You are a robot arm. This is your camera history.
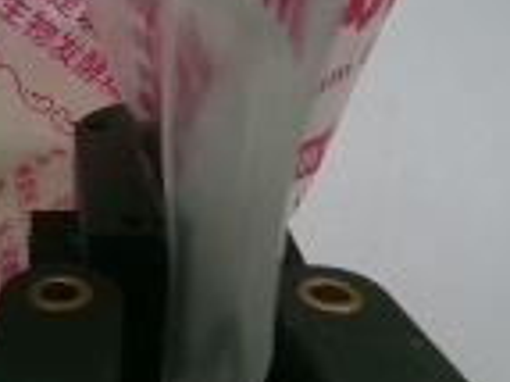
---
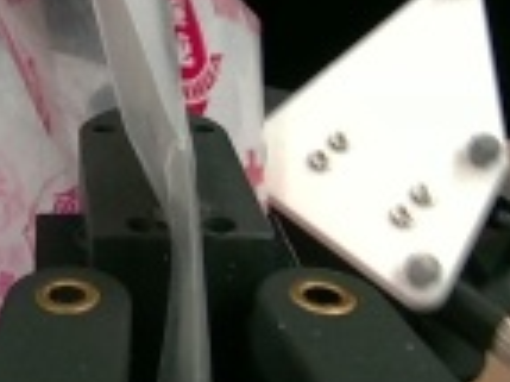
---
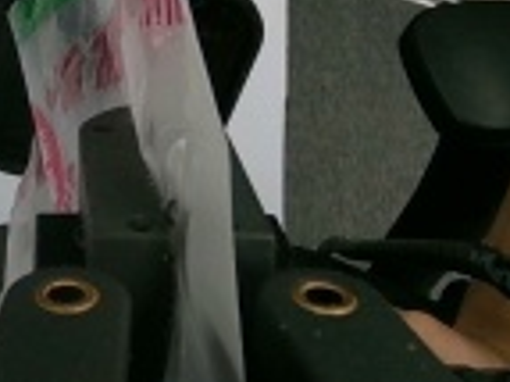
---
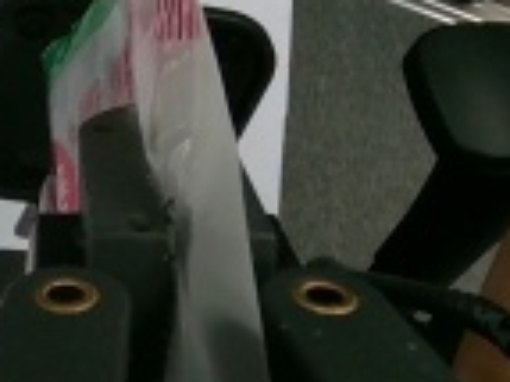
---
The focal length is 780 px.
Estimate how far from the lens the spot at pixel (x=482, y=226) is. 0.550 metres
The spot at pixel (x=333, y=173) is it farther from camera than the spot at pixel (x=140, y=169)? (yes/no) yes
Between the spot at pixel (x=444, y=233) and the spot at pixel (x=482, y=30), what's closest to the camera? the spot at pixel (x=482, y=30)
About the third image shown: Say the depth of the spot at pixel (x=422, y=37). 0.458 metres
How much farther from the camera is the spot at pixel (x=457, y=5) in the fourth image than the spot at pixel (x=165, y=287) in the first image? 1.479 metres
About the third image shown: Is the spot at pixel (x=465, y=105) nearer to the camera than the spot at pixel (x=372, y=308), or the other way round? the spot at pixel (x=372, y=308)
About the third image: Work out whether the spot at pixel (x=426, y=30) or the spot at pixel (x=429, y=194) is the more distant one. the spot at pixel (x=429, y=194)
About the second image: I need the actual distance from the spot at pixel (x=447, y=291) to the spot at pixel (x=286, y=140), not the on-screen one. 0.046 metres
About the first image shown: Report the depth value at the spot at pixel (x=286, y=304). 0.076 metres
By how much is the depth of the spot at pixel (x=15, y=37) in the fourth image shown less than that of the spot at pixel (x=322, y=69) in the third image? 1.195 metres
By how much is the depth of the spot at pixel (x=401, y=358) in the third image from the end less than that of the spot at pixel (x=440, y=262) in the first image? 0.146 metres
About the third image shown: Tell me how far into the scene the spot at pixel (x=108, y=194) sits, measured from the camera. 0.093 metres
